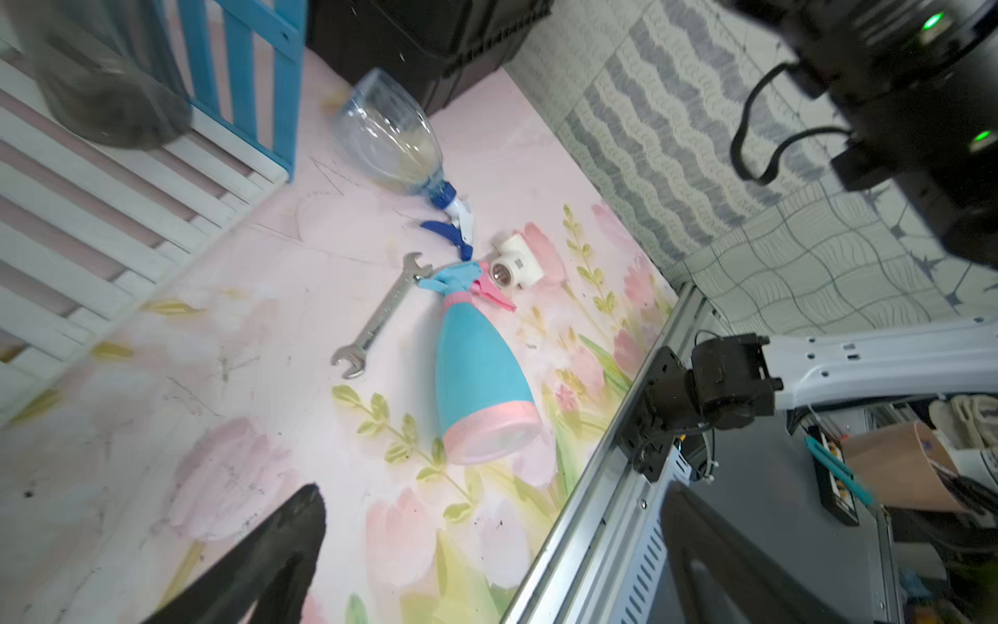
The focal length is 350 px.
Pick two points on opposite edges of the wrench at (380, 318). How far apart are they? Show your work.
Actual span ~ 12.2 cm
Edge pixels: (349, 362), (419, 265)
Span in the image = sqrt((419 - 349)**2 + (362 - 265)**2) = 120 px
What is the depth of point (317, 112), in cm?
40.8
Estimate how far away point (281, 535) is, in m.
0.077
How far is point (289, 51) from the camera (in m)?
0.252
